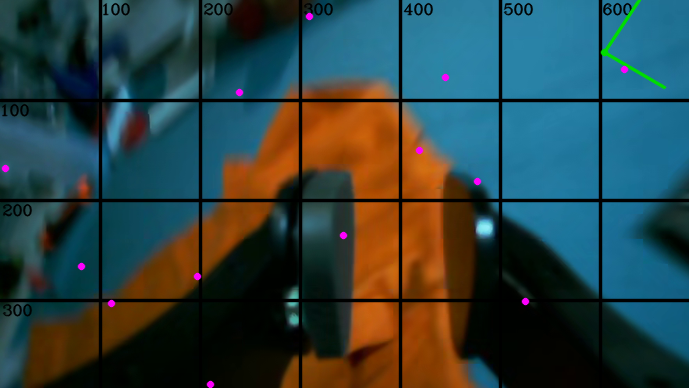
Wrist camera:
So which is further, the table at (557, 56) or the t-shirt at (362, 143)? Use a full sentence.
Comparing the table at (557, 56) with the t-shirt at (362, 143), the object at greater depth is the t-shirt.
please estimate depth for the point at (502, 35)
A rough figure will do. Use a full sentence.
From the lens, the point at (502, 35) is about 26cm away.
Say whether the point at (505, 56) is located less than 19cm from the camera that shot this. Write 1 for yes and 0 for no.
0
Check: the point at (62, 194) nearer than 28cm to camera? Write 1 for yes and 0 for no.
0
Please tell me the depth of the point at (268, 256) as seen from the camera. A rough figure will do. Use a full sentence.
The z-distance from the camera to the point at (268, 256) is 8cm.
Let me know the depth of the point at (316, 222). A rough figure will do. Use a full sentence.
By my estimate, the point at (316, 222) is 9cm from the camera.
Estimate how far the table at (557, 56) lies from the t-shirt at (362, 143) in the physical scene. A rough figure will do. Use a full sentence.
Between the t-shirt at (362, 143) and the table at (557, 56), the distance is 14cm.
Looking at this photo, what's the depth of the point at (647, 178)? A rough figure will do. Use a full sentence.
The distance between the camera and the point at (647, 178) comes out to 18cm.
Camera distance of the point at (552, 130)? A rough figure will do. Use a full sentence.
The point at (552, 130) appears at a camera distance of 22cm.
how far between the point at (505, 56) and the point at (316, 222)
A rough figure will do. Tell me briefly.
Straight-line distance, the point at (505, 56) to the point at (316, 222): 21cm.
